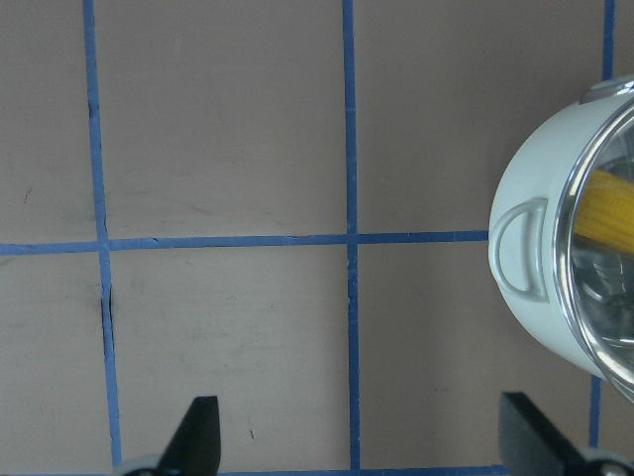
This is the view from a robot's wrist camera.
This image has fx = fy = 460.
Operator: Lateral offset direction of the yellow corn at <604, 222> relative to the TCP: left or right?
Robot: right
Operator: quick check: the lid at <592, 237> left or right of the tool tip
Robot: right
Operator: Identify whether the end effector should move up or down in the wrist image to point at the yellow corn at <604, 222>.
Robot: up
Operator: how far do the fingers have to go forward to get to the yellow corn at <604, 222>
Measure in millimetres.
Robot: 193 mm
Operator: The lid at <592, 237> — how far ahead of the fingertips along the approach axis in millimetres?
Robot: 201 mm
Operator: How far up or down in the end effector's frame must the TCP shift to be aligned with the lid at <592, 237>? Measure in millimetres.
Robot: 38 mm up
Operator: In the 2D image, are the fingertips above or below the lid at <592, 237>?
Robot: below
